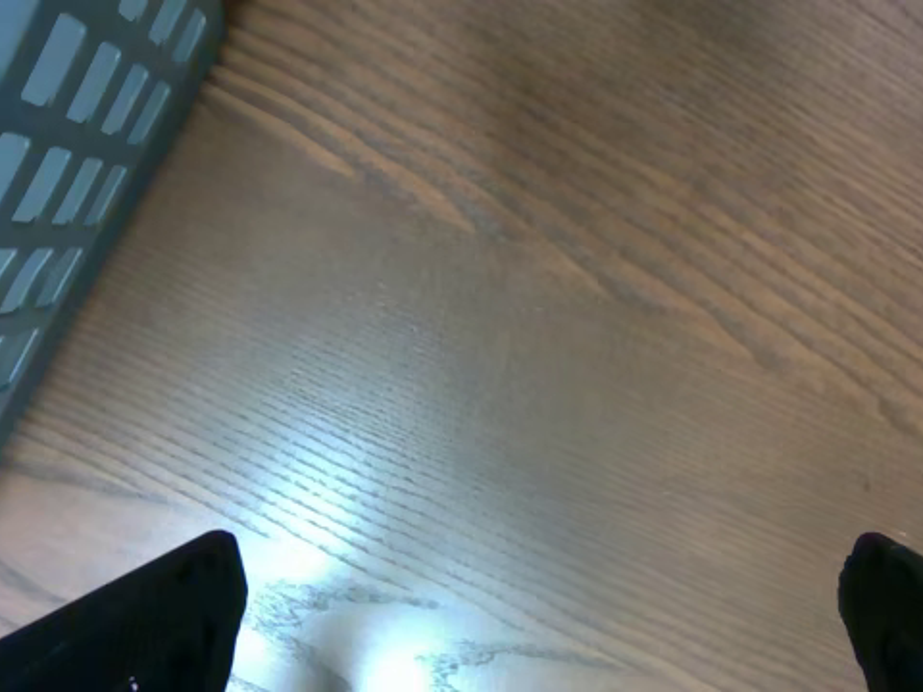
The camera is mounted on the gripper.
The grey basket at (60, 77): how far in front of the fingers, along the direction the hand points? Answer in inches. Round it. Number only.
5
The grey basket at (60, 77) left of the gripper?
yes
